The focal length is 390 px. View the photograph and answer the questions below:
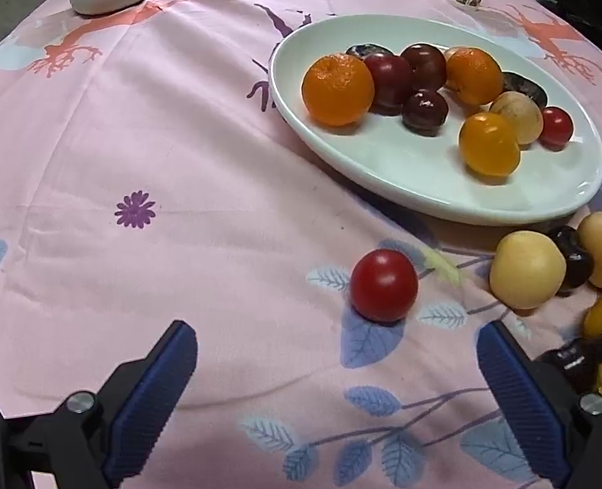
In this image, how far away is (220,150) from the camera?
0.237m

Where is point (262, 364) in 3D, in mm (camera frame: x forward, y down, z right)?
(159, 51, -17)

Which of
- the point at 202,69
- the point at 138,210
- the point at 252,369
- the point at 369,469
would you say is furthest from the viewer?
the point at 202,69

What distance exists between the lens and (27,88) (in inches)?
11.22

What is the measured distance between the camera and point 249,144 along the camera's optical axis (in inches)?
9.26

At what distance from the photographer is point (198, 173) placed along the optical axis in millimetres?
225

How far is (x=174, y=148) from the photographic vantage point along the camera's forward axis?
0.784ft

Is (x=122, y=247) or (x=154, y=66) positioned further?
(x=154, y=66)

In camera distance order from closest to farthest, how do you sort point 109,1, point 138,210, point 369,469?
point 369,469, point 138,210, point 109,1

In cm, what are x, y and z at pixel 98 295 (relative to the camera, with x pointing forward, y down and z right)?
(17.4, 2.7, -10.2)

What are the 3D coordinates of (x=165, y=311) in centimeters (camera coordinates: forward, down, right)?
(17.2, 3.2, -6.4)

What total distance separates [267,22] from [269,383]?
13.96 inches

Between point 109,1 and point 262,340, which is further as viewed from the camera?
point 109,1

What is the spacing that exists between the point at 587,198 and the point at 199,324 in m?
0.221

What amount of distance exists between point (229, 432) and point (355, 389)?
0.180 feet

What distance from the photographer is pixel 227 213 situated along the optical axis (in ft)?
0.682

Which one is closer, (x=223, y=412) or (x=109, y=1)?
(x=223, y=412)

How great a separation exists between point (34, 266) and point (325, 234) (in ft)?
0.545

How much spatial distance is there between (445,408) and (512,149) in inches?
6.15

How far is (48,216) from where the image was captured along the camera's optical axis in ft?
0.655

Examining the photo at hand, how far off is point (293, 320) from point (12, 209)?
0.196 meters

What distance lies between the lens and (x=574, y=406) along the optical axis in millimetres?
65

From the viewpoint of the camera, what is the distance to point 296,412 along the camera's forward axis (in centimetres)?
14.7
